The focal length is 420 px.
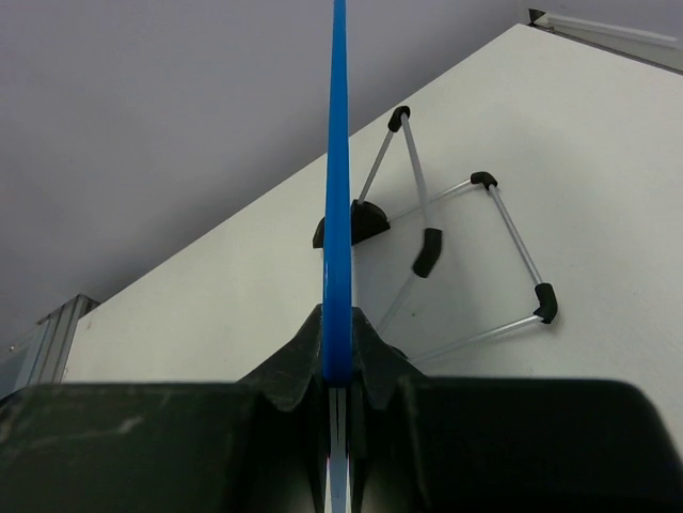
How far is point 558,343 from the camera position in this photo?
25.8 centimetres

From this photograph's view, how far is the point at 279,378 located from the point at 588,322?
0.241m

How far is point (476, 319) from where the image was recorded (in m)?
0.295

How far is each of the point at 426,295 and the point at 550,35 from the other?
1.160 feet

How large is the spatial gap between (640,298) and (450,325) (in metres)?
0.116

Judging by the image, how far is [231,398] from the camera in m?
0.034

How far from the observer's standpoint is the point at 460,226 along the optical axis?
35.6 centimetres

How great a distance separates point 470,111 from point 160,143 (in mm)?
377

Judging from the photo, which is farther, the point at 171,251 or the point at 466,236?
the point at 171,251

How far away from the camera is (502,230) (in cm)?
33.2

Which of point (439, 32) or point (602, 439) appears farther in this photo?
point (439, 32)

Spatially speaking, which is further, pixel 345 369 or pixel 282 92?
pixel 282 92

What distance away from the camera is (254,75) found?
0.515 meters

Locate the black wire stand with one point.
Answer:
[428, 253]

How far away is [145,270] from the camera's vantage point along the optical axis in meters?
0.637

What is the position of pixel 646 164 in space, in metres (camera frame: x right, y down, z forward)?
(0.226, -0.067, 0.306)

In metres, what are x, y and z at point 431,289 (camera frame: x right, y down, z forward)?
(0.072, 0.027, 0.329)

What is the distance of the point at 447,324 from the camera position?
303 millimetres
